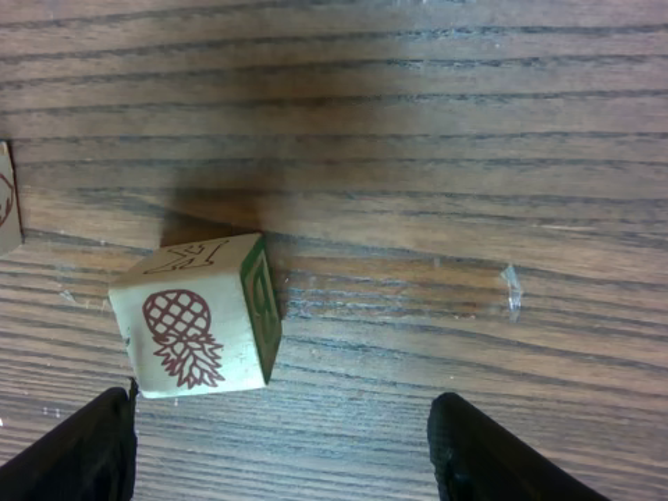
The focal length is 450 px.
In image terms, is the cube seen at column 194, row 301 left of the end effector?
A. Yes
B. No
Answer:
A.
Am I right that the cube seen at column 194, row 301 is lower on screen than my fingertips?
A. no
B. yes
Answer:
A.
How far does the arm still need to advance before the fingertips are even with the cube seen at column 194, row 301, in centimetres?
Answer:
1.1cm
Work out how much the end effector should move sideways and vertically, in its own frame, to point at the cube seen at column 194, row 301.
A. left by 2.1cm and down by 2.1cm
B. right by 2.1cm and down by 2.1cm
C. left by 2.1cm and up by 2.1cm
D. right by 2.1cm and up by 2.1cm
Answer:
C.
